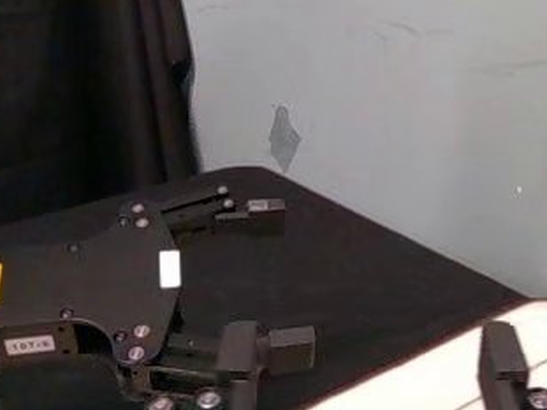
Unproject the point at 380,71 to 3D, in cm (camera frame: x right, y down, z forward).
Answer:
(9.5, -11.9, 60.1)

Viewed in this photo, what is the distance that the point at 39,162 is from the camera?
94.5cm

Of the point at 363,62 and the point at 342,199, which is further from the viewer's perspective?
the point at 342,199

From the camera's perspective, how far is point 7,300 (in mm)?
293

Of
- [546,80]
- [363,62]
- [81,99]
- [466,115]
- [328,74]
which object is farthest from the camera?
[81,99]

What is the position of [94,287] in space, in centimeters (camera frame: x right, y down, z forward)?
(-7.3, 3.3, 29.7)

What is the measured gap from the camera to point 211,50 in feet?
2.956

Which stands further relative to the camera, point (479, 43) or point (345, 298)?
point (345, 298)

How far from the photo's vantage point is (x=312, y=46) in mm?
685

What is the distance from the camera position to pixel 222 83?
897mm

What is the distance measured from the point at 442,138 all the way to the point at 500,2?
0.128 metres

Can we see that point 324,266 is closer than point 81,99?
Yes

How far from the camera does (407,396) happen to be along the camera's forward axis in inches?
16.44

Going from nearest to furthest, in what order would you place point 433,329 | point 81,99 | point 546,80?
point 546,80 → point 433,329 → point 81,99

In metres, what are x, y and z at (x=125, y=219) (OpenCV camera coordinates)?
(-0.068, 0.006, 0.331)

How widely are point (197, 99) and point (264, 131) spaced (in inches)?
7.45

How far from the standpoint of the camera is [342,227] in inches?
25.82

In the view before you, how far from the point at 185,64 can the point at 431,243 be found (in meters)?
0.511

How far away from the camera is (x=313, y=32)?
0.678 metres

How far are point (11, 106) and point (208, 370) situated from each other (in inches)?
28.43

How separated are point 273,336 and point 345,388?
0.166m

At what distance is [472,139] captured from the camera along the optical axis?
0.522m

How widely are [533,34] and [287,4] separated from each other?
32.3 cm
